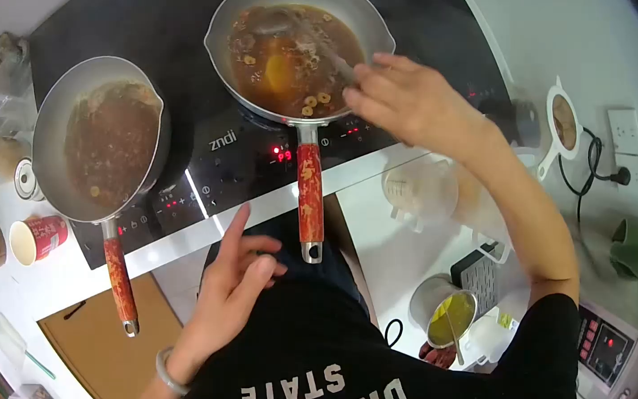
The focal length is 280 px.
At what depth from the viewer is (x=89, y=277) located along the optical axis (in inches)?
18.39

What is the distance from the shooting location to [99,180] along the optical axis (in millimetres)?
309

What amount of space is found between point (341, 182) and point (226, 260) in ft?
0.989

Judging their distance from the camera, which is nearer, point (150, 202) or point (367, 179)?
point (150, 202)

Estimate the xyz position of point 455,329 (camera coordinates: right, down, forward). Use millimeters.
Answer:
(332, 285, 532)

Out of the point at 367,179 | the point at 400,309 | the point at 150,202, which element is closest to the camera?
the point at 150,202

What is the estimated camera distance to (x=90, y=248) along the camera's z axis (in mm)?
327

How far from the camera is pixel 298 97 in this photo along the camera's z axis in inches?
14.35

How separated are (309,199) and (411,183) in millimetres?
310

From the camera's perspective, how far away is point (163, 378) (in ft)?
0.712

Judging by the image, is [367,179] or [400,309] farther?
[400,309]

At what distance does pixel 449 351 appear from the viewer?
602mm

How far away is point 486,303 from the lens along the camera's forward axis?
1.895 feet

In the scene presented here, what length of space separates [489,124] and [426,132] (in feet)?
0.222

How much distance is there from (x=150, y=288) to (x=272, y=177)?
1.062 m

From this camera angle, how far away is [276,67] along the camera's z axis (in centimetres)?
35.2

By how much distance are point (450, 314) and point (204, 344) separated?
1.850 feet

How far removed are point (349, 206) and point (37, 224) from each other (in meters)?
0.589

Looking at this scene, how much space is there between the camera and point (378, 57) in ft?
0.798

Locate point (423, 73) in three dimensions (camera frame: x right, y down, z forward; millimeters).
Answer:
(96, -112, 212)

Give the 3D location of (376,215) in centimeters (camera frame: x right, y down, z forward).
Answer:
(11.1, 3.0, 52.2)

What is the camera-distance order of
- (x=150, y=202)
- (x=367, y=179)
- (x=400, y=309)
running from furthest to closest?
1. (x=400, y=309)
2. (x=367, y=179)
3. (x=150, y=202)
